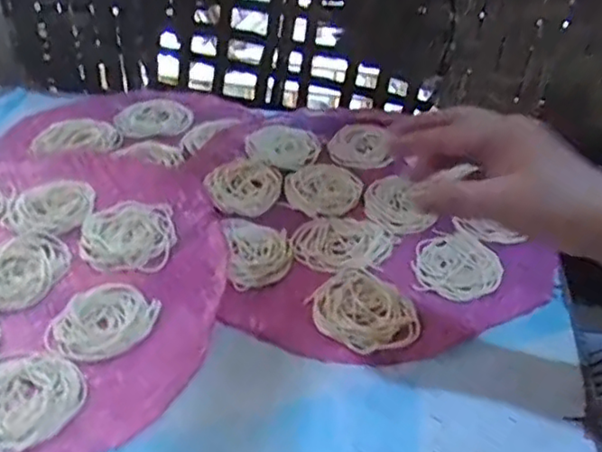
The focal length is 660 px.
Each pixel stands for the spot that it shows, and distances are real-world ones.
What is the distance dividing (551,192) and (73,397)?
315 millimetres

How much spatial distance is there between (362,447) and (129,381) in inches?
6.25

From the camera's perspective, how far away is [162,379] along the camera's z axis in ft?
1.459

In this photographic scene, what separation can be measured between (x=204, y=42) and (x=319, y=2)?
0.529ft

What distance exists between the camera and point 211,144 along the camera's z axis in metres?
0.675

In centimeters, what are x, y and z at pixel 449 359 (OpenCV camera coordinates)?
(10.4, 9.4, 46.3)

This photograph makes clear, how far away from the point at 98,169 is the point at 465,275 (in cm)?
35.1

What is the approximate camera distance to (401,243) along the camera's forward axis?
0.560m

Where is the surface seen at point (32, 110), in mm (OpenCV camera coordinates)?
(-289, -124, 722)

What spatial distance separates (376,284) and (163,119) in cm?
33.0

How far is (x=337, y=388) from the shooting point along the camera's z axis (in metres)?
0.441

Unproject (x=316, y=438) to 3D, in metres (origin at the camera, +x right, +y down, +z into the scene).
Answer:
(0.010, 0.131, 0.409)

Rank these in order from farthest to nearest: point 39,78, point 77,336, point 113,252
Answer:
point 39,78, point 113,252, point 77,336

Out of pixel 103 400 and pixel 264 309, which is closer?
pixel 103 400

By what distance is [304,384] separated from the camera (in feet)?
1.459

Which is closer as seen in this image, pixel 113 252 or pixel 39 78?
pixel 113 252

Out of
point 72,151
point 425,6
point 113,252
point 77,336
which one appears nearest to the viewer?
point 77,336

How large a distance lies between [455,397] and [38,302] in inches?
12.05

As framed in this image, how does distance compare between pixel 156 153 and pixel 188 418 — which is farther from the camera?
pixel 156 153

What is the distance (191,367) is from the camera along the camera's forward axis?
17.94 inches

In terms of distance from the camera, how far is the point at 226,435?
409 mm

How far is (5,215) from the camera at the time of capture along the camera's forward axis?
0.568 metres

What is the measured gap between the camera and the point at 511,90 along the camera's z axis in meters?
0.877
